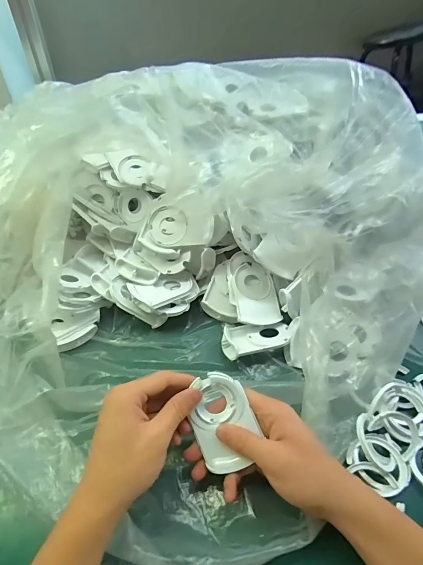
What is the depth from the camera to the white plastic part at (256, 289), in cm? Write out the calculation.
Opposite edges: (245, 261), (260, 325)
True span across the line of sight ~ 8.3 cm
Span in pixels = sqrt((260 - 245)**2 + (325 - 261)**2) = 66 px
Focal length ~ 340 px
Distance from the camera = focal length * true span / span in pixels = 340 * 8.3 / 66 = 42.8 cm
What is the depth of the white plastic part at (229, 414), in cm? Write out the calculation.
Opposite edges: (207, 373), (244, 469)
True span across the line of sight ~ 9.3 cm
Span in pixels = sqrt((244 - 207)**2 + (469 - 373)**2) = 103 px
Distance from the camera = focal length * true span / span in pixels = 340 * 9.3 / 103 = 30.7 cm
